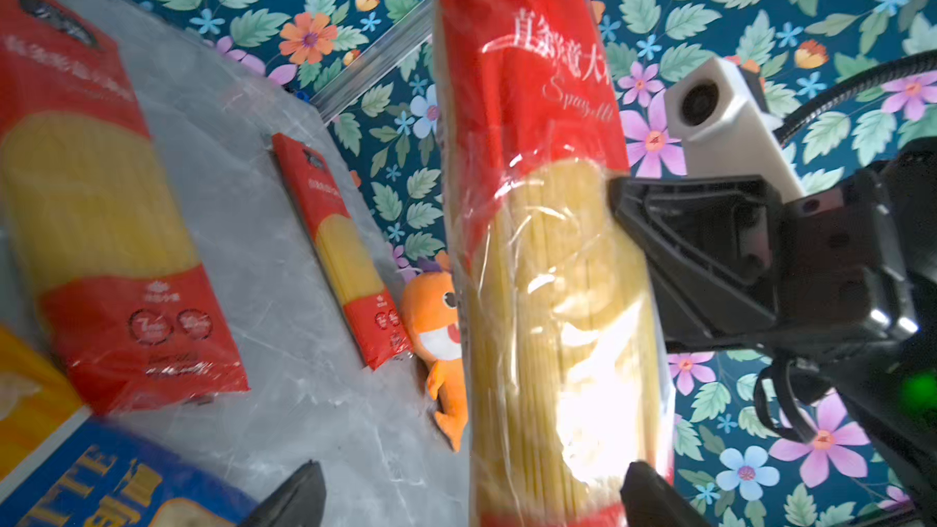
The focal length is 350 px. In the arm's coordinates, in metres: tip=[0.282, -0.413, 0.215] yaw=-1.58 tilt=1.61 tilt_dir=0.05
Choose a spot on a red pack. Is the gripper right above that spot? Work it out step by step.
Red pack: at (365, 300)
Where the gripper would land: below the image
Gap right in the image ~ 0.003 m
Gap up in the image ~ 0.305 m
Image right, in the arm's axes = (cos(yaw), sin(yaw)) = (cos(-1.58), sin(-1.58)) = (-0.009, -1.000)
Image up, in the arm's axes = (-sin(yaw), cos(yaw)) = (1.000, -0.009)
Move = gap right * image right + gap up * image up = 0.003 * (-0.009, -1.000) + 0.305 * (1.000, -0.009) = (0.305, -0.006) m
New position = tip + move = (0.282, -0.413) + (0.305, -0.006) = (0.587, -0.419) m
Distance to move = sqrt(0.305**2 + (-0.006)**2) = 0.305 m
Lined up (within 0.02 m)? 0.305 >= 0.02, so no
